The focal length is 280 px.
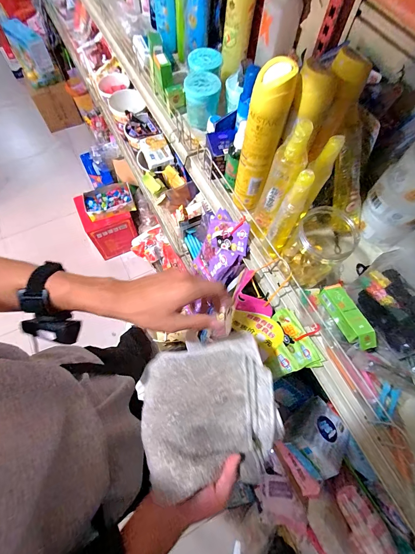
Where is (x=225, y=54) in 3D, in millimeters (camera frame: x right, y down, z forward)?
(42, -509, 631)

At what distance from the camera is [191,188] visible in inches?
39.32

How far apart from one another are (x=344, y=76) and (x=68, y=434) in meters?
0.58

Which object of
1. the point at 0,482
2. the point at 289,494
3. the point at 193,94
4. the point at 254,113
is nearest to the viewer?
the point at 0,482

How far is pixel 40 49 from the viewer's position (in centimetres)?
161.3

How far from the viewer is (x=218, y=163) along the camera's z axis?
0.53m

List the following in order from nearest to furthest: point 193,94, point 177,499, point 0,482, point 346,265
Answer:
point 0,482, point 177,499, point 346,265, point 193,94

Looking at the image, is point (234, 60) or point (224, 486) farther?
point (234, 60)

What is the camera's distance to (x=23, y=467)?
0.877ft

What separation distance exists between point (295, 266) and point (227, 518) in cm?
136.3

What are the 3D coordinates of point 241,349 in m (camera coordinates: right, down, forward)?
(0.050, 0.108, 0.410)

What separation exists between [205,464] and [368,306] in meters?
0.34

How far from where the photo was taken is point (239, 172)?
0.47 m

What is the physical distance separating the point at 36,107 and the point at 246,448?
2.41 m

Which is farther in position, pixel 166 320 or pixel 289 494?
pixel 289 494

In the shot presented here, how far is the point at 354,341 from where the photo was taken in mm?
404

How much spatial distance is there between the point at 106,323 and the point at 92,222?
0.53 m

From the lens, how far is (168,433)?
35.1cm

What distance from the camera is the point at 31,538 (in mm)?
266

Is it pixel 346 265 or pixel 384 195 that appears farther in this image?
pixel 346 265

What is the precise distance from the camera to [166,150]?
0.96m

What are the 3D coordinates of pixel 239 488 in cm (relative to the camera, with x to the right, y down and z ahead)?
(12.1, 80.0, 104.2)

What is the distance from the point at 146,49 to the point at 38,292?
64.9 centimetres
